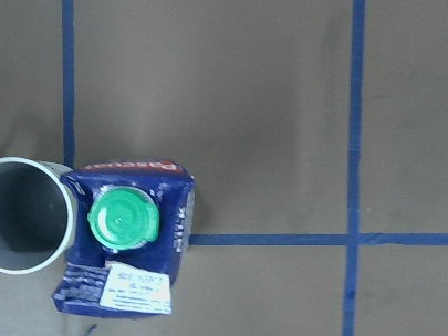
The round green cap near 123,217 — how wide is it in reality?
around 3.5 centimeters
